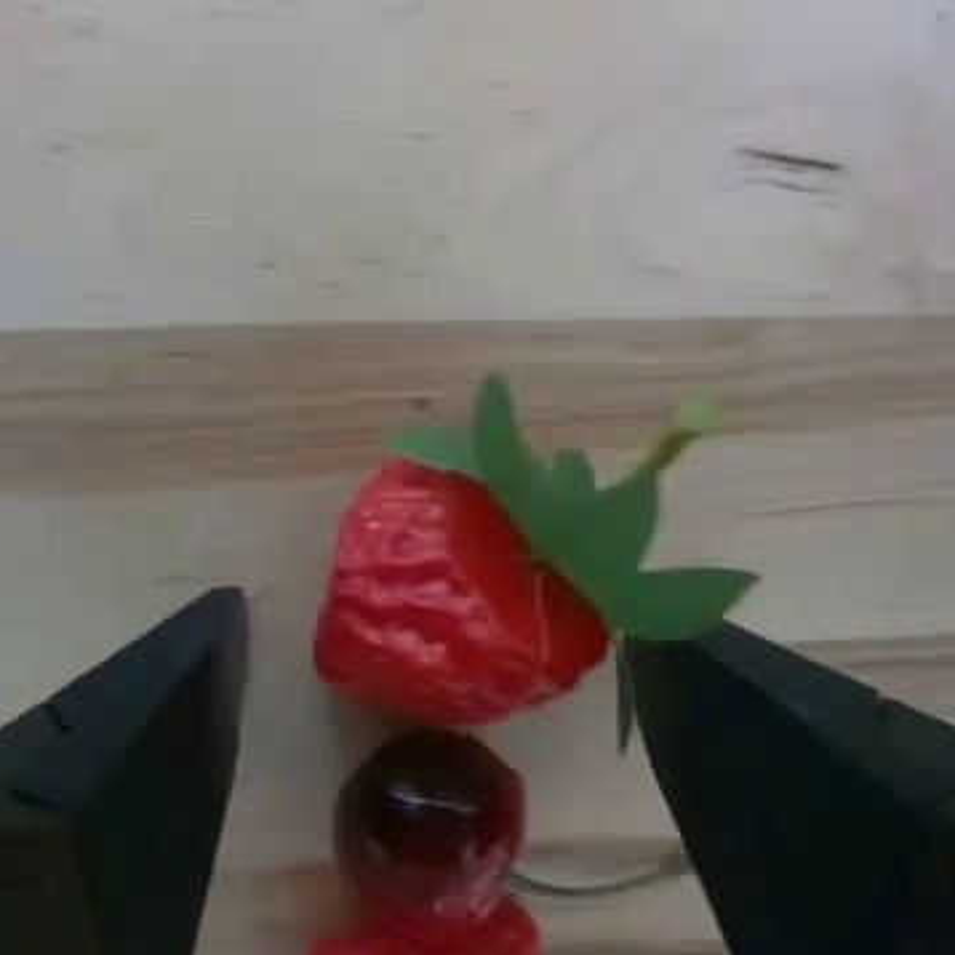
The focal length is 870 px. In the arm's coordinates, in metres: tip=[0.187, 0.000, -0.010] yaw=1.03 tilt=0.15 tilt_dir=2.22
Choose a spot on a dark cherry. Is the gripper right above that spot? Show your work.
Dark cherry: at (430, 806)
Where the gripper would land: (461, 629)
Error right in the picture ≈ -0.006 m
Error up in the picture ≈ -0.017 m
Picture right, in the arm's axes = (cos(yaw), sin(yaw)) = (cos(1.03), sin(1.03)) = (0.515, 0.857)
Picture up, in the arm's axes = (-sin(yaw), cos(yaw)) = (-0.857, 0.515)
Move = error right × picture right + error up × picture up = -0.006 × (0.515, 0.857) + (-0.017) × (-0.857, 0.515) = (0.011, -0.014) m
New position = tip + move = (0.187, 0.000) + (0.011, -0.014) = (0.198, -0.014) m
Distance to move = √(0.011² + (-0.014)²) = 0.018 m
Lined up (within 0.02 m)? 0.018 < 0.02, so yes
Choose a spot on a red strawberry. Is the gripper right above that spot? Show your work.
Red strawberry: at (457, 593)
Where the gripper would land: (461, 629)
Error right in the picture ≈ -0.004 m
Error up in the picture ≈ 0.012 m
Picture right, in the arm's axes = (cos(yaw), sin(yaw)) = (cos(1.03), sin(1.03)) = (0.515, 0.857)
Picture up, in the arm's axes = (-sin(yaw), cos(yaw)) = (-0.857, 0.515)
Move = error right × picture right + error up × picture up = -0.004 × (0.515, 0.857) + 0.012 × (-0.857, 0.515) = (-0.012, 0.003) m
New position = tip + move = (0.187, 0.000) + (-0.012, 0.003) = (0.175, 0.003) m
Distance to move = √((-0.012)² + 0.003²) = 0.012 m
Lined up (within 0.02 m)? 0.012 < 0.02, so yes
